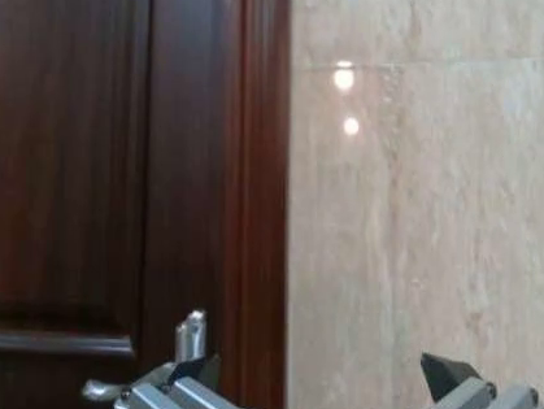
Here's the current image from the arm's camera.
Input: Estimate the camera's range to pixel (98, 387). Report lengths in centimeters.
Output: About 43.9 cm.
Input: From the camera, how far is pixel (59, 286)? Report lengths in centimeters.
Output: About 51.7 cm.
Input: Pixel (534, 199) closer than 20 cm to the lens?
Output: No.
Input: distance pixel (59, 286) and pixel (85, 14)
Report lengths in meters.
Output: About 0.250 m.
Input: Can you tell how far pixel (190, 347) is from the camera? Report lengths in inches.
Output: About 18.2 in.
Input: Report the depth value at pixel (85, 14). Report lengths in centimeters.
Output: About 54.2 cm.
